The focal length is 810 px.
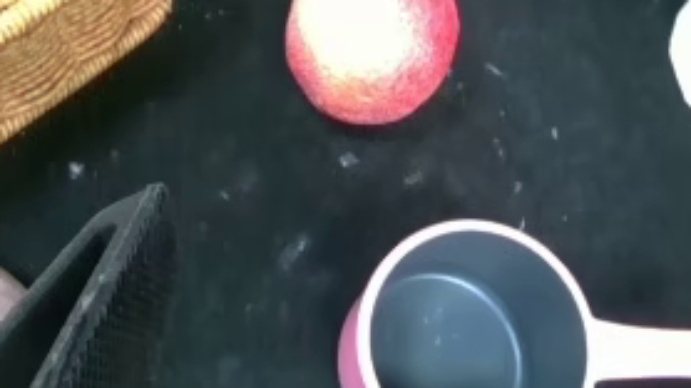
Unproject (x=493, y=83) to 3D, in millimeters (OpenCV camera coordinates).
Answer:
(69, -51, 371)

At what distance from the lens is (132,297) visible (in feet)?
0.33

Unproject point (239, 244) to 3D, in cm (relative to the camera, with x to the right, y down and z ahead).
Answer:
(-4.1, 2.0, 32.2)

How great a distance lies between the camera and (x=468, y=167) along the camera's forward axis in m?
0.35

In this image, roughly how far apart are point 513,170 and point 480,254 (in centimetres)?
6.8

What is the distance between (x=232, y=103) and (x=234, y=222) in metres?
0.05

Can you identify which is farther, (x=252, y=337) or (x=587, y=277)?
(x=587, y=277)

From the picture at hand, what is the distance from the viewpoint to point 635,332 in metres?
0.29

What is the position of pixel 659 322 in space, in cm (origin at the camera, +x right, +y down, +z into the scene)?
(14.1, 5.7, 34.7)

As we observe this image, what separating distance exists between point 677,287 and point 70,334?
32.5cm

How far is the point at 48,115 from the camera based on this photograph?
325 mm

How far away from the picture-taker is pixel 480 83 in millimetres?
370

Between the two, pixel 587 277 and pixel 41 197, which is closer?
pixel 41 197

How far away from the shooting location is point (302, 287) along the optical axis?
321mm

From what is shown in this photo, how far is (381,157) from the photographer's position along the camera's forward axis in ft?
1.14

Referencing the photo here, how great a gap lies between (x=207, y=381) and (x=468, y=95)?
6.70 inches

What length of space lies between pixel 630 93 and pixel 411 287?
0.15m

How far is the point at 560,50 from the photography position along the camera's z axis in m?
0.39

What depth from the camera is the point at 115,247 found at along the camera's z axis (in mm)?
98

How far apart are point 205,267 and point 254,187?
39mm
